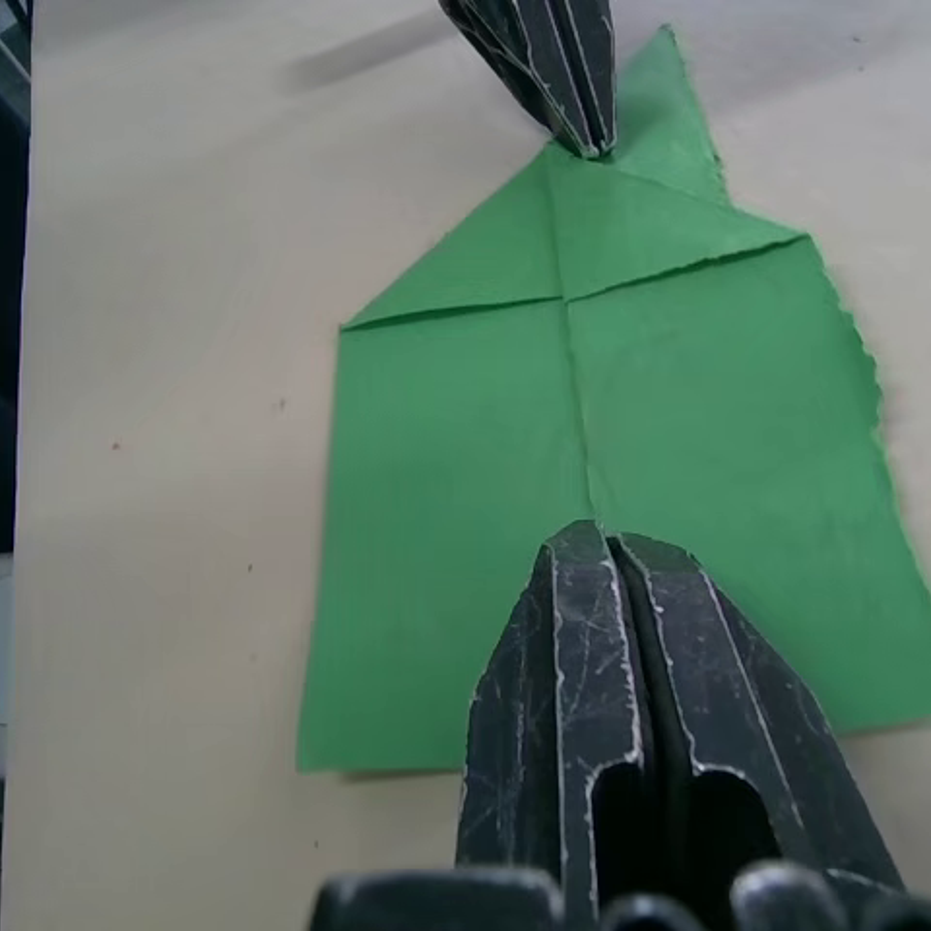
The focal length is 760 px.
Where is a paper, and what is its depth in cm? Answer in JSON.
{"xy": [712, 445], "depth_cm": 10.6}
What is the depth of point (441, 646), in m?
0.097
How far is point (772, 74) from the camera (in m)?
0.136
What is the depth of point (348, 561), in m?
0.107
